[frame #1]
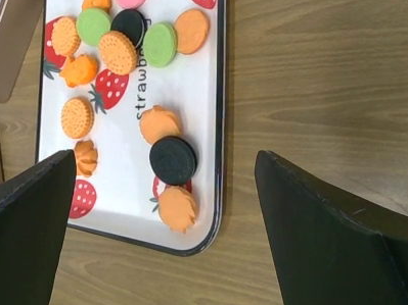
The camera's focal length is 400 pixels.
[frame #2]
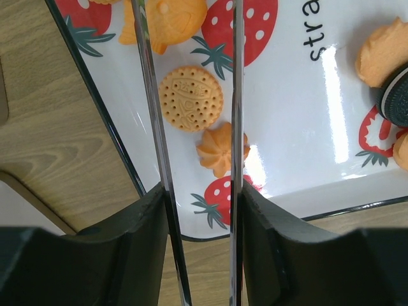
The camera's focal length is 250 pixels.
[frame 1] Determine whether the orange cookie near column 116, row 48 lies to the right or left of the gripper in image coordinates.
left
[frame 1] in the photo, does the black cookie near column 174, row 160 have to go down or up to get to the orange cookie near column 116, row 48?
up
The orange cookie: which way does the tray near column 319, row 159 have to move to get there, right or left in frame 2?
left
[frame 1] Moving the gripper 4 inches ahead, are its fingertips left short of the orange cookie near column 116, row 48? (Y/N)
Y
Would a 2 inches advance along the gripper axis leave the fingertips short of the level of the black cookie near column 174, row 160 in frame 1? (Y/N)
Y
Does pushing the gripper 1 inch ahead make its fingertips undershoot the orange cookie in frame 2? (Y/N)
Y
